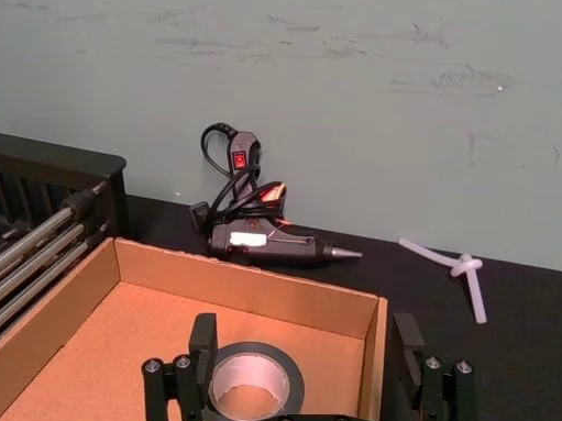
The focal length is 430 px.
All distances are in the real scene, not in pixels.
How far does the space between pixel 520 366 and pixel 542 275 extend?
0.373ft

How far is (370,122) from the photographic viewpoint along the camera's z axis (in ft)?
1.129

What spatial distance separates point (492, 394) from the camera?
0.266 meters

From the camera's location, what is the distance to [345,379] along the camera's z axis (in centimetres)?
27.0

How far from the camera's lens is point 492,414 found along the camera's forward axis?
0.254 meters

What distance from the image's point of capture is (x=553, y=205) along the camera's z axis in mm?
339

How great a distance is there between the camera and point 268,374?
0.253 metres

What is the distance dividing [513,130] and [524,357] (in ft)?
0.533

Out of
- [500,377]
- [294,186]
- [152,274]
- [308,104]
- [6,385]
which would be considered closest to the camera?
[6,385]

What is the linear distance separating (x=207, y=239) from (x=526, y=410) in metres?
0.263

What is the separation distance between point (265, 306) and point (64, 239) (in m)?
0.140

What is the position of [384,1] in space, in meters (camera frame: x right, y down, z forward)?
(0.072, -0.147, 0.296)

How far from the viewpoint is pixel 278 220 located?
360 mm

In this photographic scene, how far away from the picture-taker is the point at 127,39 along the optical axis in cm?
36.4

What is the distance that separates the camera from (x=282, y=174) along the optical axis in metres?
0.391

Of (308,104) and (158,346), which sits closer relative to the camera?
(158,346)

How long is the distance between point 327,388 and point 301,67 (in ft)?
0.761

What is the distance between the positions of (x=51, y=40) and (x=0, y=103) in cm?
10.5

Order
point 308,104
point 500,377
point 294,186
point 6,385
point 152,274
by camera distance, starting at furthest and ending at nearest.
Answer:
point 294,186
point 308,104
point 152,274
point 500,377
point 6,385

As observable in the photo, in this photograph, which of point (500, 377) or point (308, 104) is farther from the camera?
point (308, 104)

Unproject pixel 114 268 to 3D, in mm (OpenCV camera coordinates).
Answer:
(-123, 43, 325)

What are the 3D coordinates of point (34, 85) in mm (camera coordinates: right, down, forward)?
(-238, -121, 416)

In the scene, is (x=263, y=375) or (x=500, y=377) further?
(x=500, y=377)
